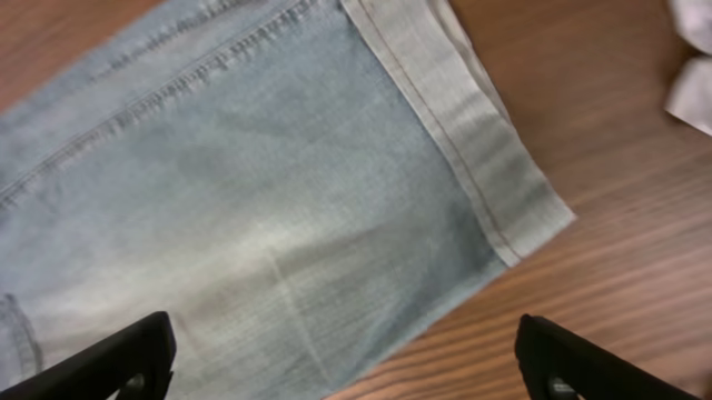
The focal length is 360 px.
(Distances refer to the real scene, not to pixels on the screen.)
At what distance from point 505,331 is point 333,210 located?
127mm

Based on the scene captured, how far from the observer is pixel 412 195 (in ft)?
0.69

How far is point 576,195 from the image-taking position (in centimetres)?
19.8

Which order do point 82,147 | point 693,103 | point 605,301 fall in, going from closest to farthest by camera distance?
point 693,103, point 605,301, point 82,147

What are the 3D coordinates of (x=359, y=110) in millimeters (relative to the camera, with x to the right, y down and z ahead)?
(4, -51, 207)

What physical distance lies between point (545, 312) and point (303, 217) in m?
0.15

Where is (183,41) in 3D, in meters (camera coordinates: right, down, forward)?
(-0.102, -0.095, 0.216)

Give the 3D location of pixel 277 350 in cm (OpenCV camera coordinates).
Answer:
(-5.0, 10.1, 24.0)

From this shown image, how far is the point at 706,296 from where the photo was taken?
197 millimetres

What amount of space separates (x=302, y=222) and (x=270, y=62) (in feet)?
0.32

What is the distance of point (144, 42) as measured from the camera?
21.9cm

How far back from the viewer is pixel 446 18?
0.19 m

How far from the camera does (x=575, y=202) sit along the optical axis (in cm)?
19.9

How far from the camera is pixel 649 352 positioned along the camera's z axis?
8.11 inches

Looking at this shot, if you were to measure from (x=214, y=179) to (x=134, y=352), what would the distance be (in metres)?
0.16

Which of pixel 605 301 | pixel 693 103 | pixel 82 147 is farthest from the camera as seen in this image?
pixel 82 147

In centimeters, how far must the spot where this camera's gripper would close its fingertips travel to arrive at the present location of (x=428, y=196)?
12.8

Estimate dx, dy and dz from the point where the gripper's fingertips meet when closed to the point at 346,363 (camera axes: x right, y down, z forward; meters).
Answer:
(-0.004, 0.073, 0.139)

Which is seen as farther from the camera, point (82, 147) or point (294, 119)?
point (82, 147)

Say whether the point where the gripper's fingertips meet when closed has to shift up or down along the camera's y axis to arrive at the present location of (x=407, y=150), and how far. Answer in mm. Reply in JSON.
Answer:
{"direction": "up", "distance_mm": 63}

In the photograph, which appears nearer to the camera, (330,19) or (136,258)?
(330,19)

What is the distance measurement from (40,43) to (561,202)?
0.33 meters

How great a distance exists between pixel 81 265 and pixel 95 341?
58 mm

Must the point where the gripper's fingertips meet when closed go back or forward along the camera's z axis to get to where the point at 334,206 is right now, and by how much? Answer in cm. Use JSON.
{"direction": "forward", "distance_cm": 12.4}

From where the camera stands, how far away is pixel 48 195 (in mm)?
246

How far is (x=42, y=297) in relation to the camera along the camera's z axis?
260 millimetres

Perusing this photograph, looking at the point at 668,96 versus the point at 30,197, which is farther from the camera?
the point at 30,197
